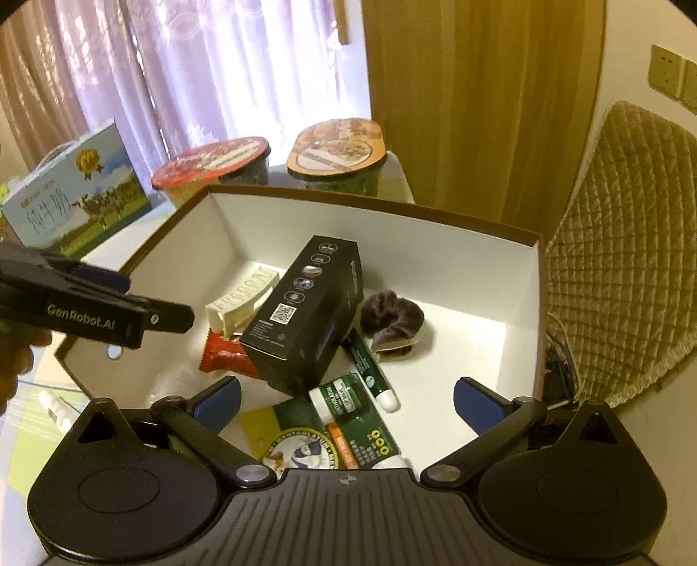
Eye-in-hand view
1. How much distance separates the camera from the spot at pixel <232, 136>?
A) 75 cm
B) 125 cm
B
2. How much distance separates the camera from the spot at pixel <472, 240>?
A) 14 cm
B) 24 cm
B
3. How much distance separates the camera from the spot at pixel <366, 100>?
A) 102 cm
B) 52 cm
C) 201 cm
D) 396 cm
B
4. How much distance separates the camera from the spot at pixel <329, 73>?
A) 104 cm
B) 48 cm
A
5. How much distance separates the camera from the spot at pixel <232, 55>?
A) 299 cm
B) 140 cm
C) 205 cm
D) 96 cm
D
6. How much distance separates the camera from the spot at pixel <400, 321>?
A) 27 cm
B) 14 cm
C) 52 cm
A
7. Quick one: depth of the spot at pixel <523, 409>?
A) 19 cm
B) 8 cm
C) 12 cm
B
